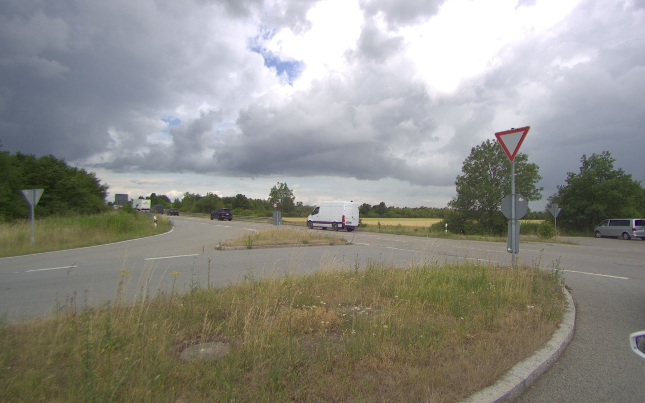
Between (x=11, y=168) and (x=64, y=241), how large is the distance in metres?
18.4

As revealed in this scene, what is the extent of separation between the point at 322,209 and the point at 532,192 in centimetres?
1881

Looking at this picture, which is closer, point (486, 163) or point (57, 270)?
point (57, 270)

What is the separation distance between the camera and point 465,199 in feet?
98.2

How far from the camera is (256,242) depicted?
1262cm

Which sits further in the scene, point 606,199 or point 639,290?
point 606,199

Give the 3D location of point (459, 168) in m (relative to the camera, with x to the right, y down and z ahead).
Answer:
(12.72, -3.27, 31.24)

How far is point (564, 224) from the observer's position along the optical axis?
39029mm

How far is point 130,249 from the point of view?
1146cm

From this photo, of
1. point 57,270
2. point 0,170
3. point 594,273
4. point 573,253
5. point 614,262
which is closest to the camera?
point 57,270

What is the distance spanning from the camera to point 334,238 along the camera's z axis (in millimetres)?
14623

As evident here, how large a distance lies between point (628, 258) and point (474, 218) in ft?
61.7

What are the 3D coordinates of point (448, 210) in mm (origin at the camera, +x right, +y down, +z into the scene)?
(12253, 626, 32826)

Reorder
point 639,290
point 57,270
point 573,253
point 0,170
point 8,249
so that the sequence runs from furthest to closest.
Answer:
point 0,170, point 573,253, point 8,249, point 57,270, point 639,290

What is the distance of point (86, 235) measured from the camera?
16643mm

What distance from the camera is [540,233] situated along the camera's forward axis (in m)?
26.4

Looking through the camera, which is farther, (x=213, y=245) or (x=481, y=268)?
(x=213, y=245)

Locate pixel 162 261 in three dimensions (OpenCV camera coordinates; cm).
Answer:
(-443, 149, 901)

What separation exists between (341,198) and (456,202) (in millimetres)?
10710

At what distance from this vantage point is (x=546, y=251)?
14065 mm

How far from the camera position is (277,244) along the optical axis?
1295 cm

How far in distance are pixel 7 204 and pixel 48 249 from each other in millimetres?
17163

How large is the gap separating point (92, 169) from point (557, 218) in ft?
176
